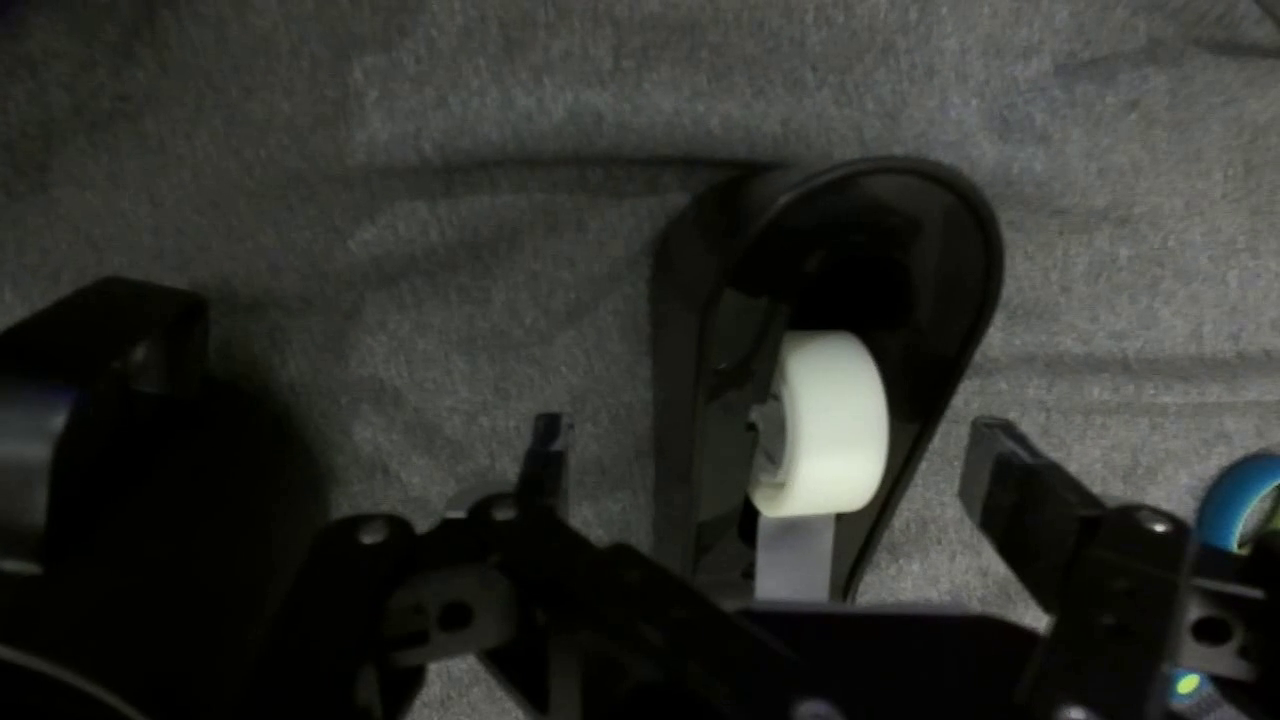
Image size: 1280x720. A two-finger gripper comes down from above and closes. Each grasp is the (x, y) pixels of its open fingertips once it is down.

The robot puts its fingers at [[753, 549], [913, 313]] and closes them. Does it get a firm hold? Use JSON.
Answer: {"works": false, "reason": "slips"}

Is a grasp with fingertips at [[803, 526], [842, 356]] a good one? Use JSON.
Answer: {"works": false, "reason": "slips"}

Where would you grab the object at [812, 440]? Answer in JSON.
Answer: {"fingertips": [[726, 452], [914, 451]]}

